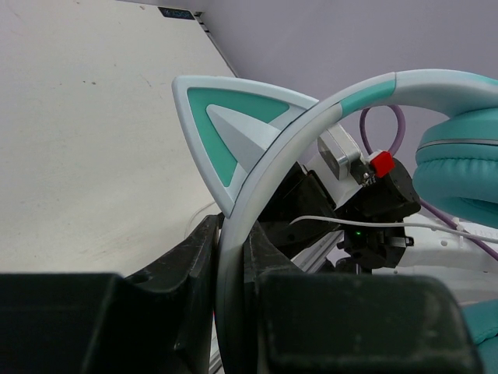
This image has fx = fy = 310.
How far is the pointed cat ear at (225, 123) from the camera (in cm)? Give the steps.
True size ≈ 4.0 cm
Edge pixels: (172, 83), (264, 152)
Apparent size = √((264 - 172)² + (152 - 83)²) = 115 px
Depth = focal length × true size / apparent size = 310 × 4.0 / 115 = 10.8 cm
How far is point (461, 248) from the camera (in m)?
0.383
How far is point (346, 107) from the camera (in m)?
0.110
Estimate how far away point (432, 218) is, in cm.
41.1
